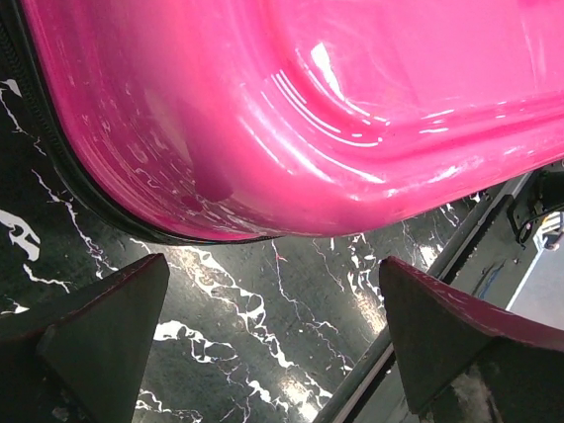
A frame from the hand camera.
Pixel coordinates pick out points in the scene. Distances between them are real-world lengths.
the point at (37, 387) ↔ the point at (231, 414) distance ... 290 millimeters
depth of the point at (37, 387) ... 68 millimeters
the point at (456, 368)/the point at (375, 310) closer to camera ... the point at (456, 368)
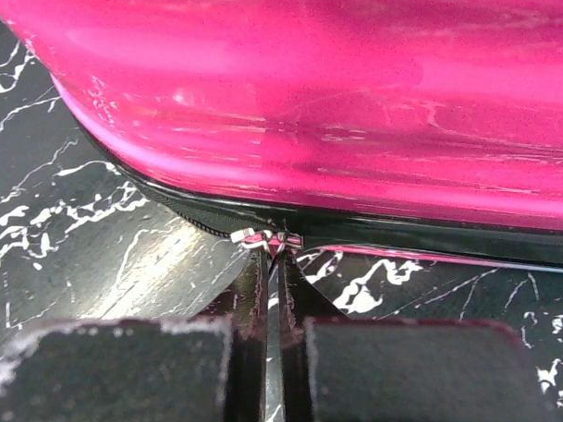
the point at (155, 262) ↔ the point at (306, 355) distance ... 230 millimeters
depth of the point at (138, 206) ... 260 millimeters
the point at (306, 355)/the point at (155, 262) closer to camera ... the point at (306, 355)
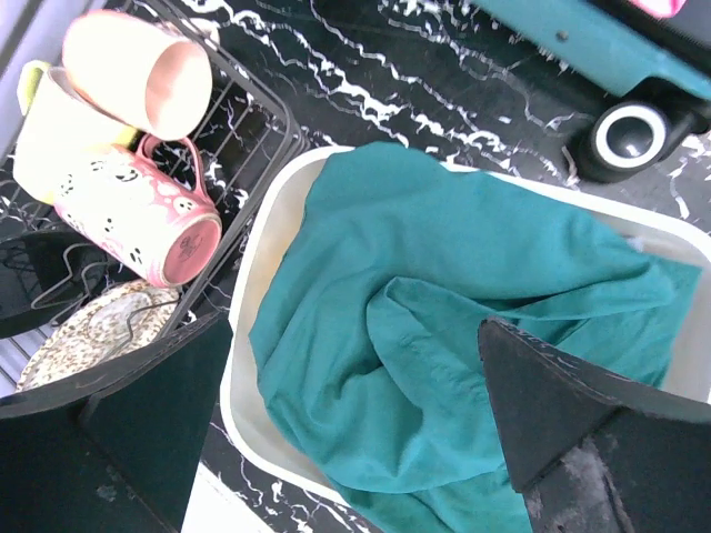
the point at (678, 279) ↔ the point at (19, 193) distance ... 619 millimeters
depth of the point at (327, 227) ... 277 millimeters
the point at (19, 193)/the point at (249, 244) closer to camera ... the point at (249, 244)
